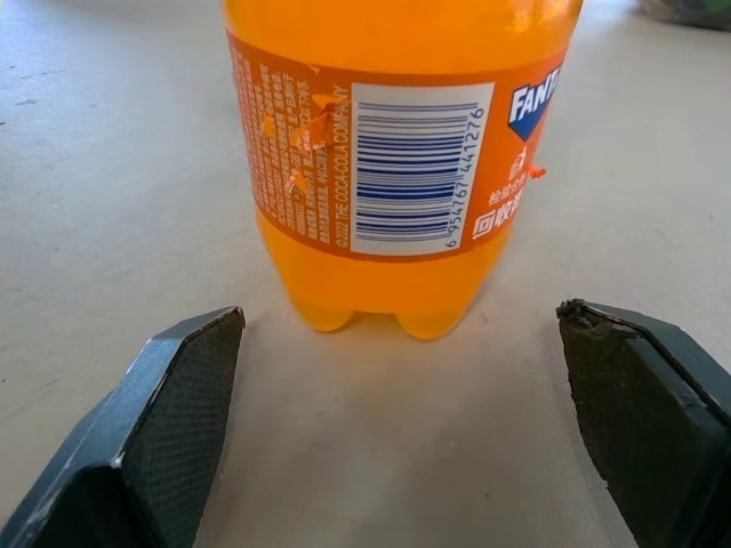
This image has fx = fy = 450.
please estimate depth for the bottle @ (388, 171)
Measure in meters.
Around 0.078 metres
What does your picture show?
It shows the lower part of an orange Fanta bottle standing on a light grey surface, with my dark gripper fingers open in front of it.
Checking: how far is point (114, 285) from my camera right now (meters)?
Around 0.117 metres
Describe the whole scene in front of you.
A plastic bottle of orange drink with a torn orange Fanta label stands on a pale grey surface, with its top out of view. My two dark gripper fingers reach in from the lower left and lower right, open with the bottle beyond them. Part of another object is just visible in the top right corner.
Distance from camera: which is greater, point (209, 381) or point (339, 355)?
Point (339, 355)
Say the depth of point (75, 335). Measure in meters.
Around 0.106 metres
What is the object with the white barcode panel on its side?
It is a plastic bottle of orange Fanta.
